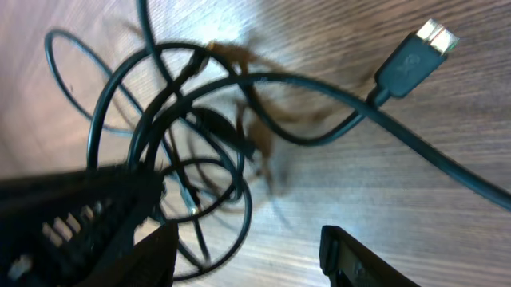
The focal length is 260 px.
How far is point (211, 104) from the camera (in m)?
0.202
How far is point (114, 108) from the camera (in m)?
0.283
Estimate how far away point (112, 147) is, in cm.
32.0
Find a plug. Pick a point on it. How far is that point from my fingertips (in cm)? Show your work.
Where the fingertips would meet: at (252, 237), depth ≈ 9.5 cm
Plug: at (419, 55), depth ≈ 8.9 cm
Ahead = object depth − fingertip depth = 8.9 − 9.5 = -0.6 cm
Right of the fingertips ≈ 5.8 cm
Down from the fingertips ≈ -6.5 cm
Distance = √(ahead² + right² + down²) = √((-0.6)² + 5.8² + (-6.5)²) = 8.7 cm
